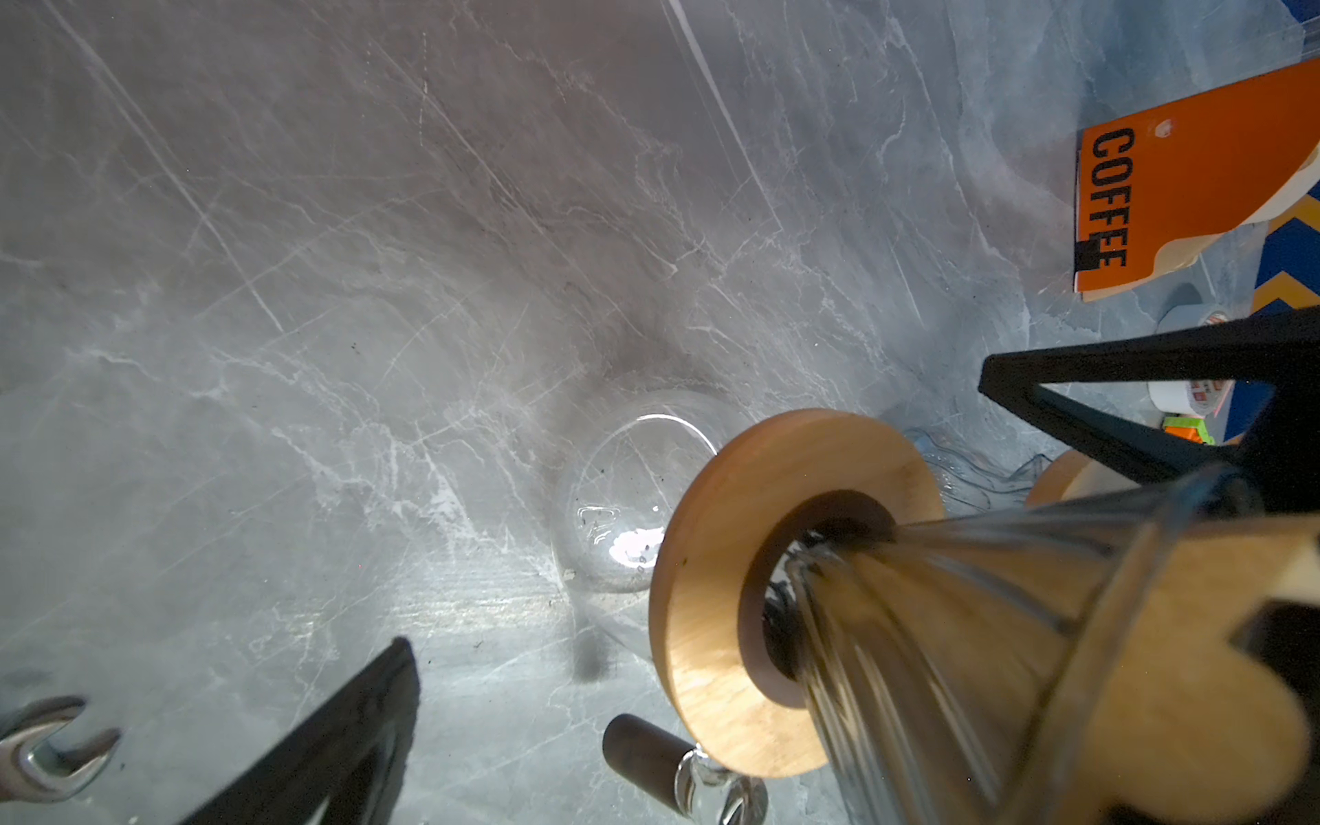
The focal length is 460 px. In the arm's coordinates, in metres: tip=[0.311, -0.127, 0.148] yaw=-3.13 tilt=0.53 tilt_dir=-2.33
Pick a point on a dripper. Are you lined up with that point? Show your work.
Dripper: at (707, 544)
Going straight down, the gripper lands at: (529, 490)
Offset right in the image ≈ 0.024 m
Offset up in the image ≈ 0.016 m (measured parallel to the ground, though from here the point appears below the landing spot)
Image right, in the arm's axes = (cos(yaw), sin(yaw)) = (cos(-3.13), sin(-3.13)) = (-1.000, -0.012)
Image up, in the arm's axes = (-sin(yaw), cos(yaw)) = (0.012, -1.000)
Move = offset right * image right + offset up * image up = 0.024 * (-1.000, -0.012) + 0.016 * (0.012, -1.000) = (-0.024, -0.016) m
Goal = tip + move = (0.311, -0.127) + (-0.024, -0.016) = (0.287, -0.143) m
Distance to move = sqrt((-0.024)^2 + (-0.016)^2) = 0.029 m
Lined up (within 0.02 m)? 0.029 >= 0.02, so no
